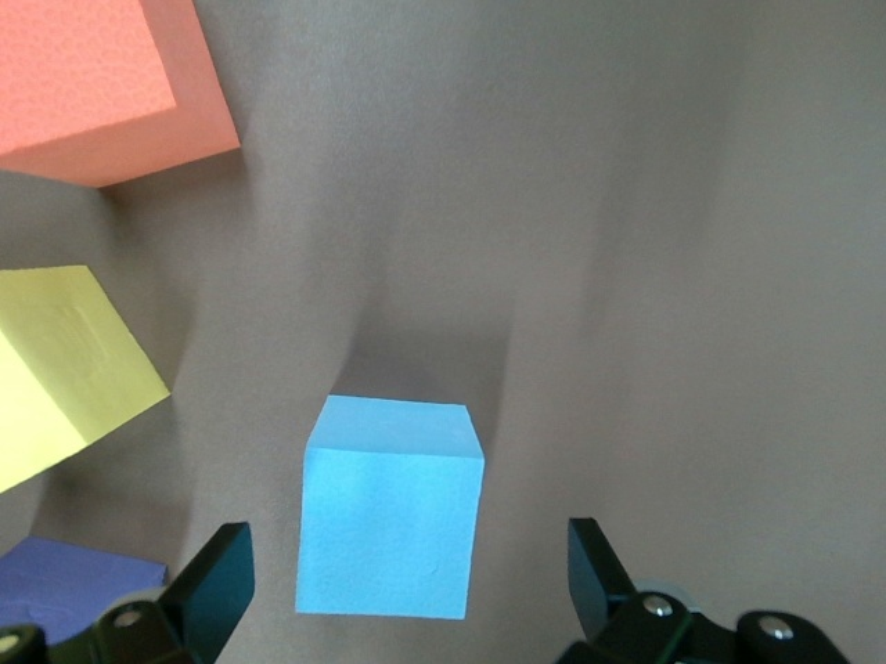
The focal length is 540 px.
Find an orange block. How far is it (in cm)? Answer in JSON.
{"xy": [104, 83], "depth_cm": 14.6}
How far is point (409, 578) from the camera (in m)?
0.171
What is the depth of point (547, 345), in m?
0.232
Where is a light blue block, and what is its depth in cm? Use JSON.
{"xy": [391, 505], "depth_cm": 16.6}
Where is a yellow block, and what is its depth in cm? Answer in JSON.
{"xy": [62, 367], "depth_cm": 17.4}
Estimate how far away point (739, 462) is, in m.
0.248
